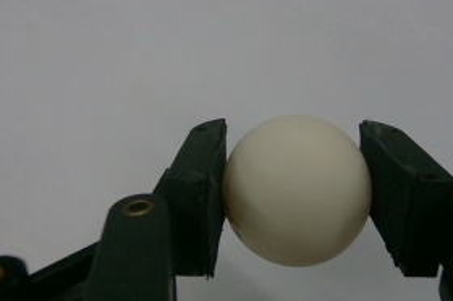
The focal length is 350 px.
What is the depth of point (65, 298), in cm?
6.2
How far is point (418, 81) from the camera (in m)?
0.230
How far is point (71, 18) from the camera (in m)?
0.243
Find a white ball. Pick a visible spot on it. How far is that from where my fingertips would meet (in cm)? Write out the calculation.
Where the fingertips would meet: at (292, 147), depth ~ 11.2 cm
White ball: at (296, 195), depth ~ 7.4 cm
Ahead = object depth - fingertip depth = 7.4 - 11.2 = -3.8 cm
Right of the fingertips ~ -0.2 cm
Down from the fingertips ~ 0.8 cm
Total distance = sqrt(ahead**2 + right**2 + down**2) = sqrt((-3.8)**2 + (-0.2)**2 + 0.8**2) = 3.9 cm
